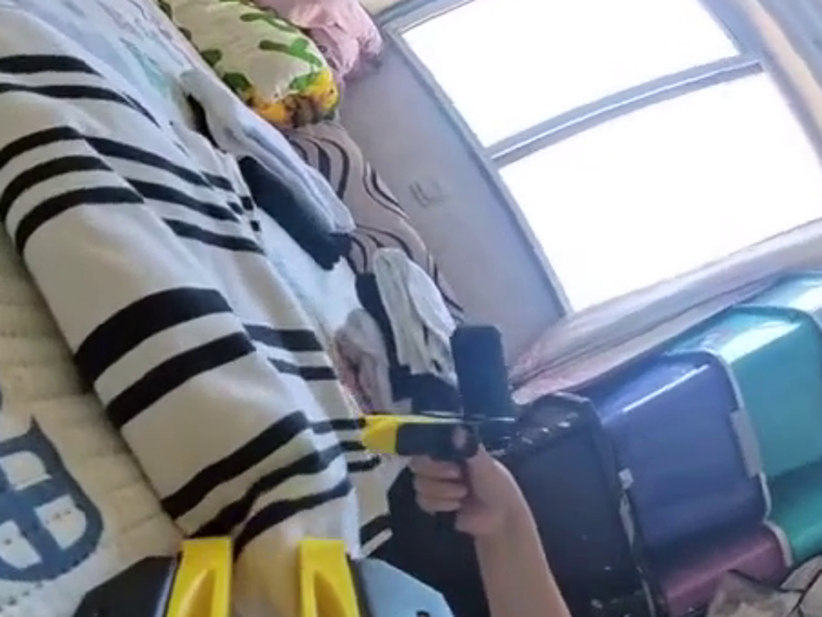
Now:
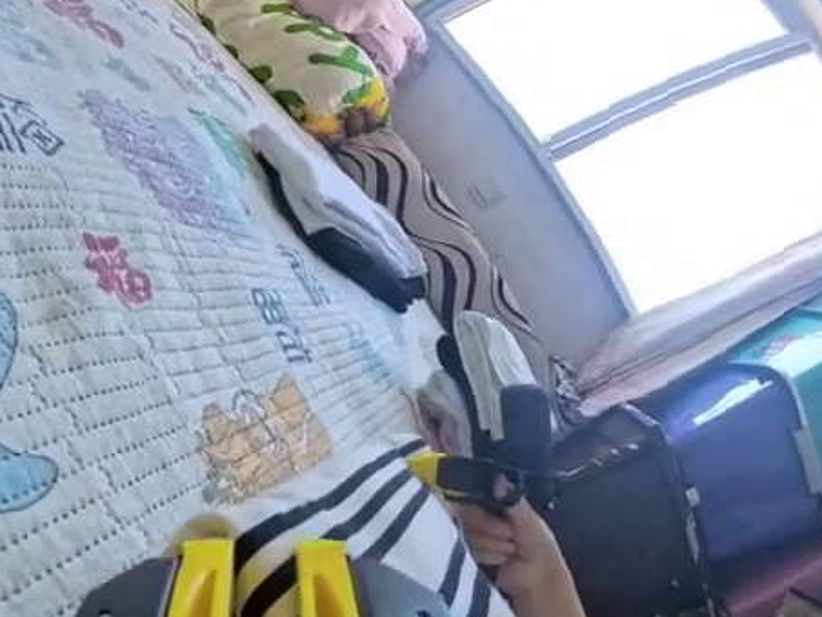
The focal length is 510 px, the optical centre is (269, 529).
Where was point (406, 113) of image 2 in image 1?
[353, 110]
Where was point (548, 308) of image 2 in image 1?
[483, 302]
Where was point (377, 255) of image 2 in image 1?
[299, 196]
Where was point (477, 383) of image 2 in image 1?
[397, 319]
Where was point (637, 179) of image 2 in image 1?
[579, 185]
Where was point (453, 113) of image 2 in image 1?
[400, 114]
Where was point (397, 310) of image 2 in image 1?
[323, 266]
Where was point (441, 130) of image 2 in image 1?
[387, 129]
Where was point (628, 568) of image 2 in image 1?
[561, 552]
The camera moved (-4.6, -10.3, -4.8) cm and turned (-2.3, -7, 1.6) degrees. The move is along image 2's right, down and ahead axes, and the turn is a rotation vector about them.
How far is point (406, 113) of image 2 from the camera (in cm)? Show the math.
In image 1: (353, 110)
Lens distortion: too large to triangulate
Depth by eye ≈ 135.6 cm
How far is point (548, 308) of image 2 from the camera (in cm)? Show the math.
In image 1: (483, 302)
Lens distortion: too large to triangulate
Depth by eye ≈ 140.9 cm
